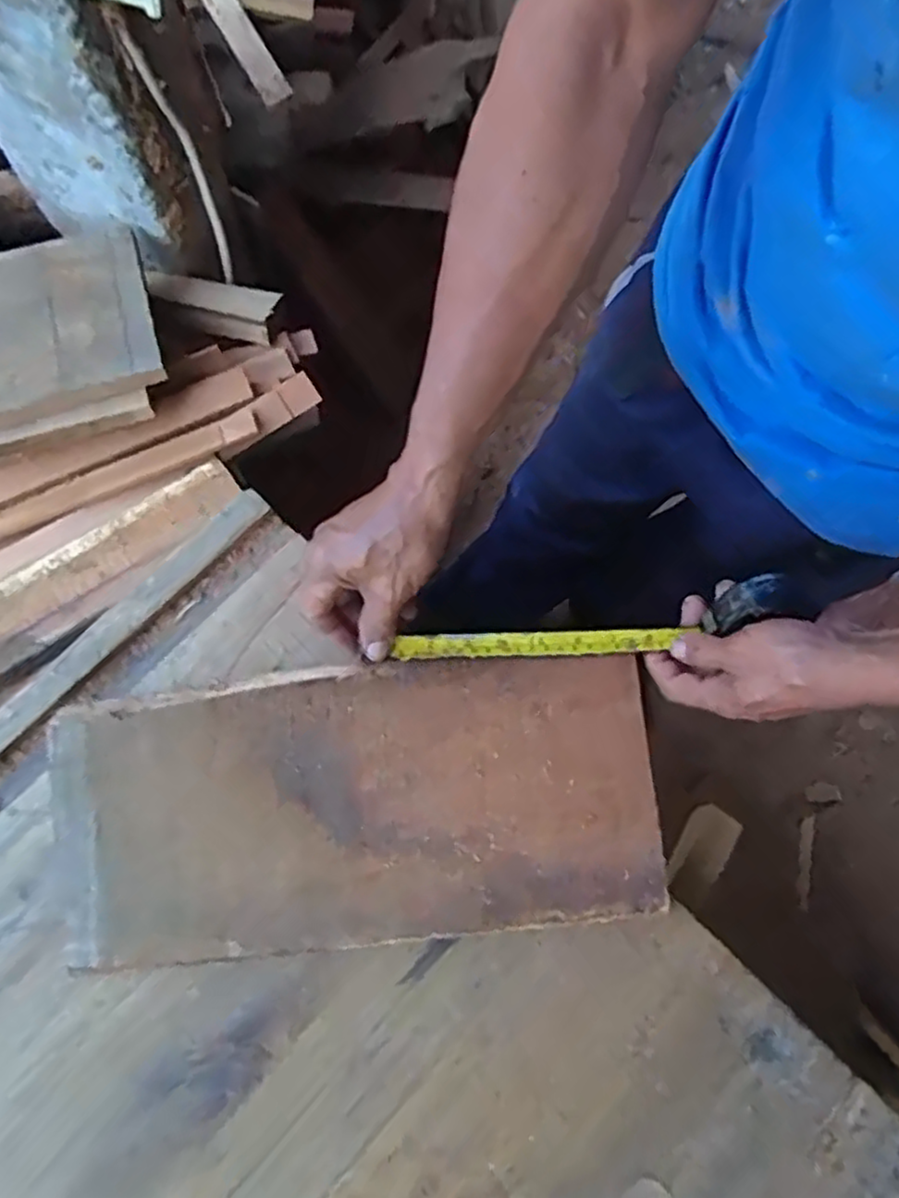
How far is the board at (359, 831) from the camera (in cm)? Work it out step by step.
Endpoints: (57, 839), (650, 770)
Physical span: about 39.0 cm
Span in the image = sqrt((650 - 57)^2 + (839 - 770)^2) = 597 px
Focal length: about 710 px
Depth = focal length * physical span / span in the image = 710 * 39.0 / 597 = 46.4 cm
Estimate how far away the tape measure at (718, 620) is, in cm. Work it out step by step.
Endpoints: (393, 659), (791, 592)
Physical span: about 27.5 cm
Span in the image = sqrt((791 - 393)^2 + (659 - 592)^2) = 404 px
Depth = focal length * physical span / span in the image = 710 * 27.5 / 404 = 48.3 cm
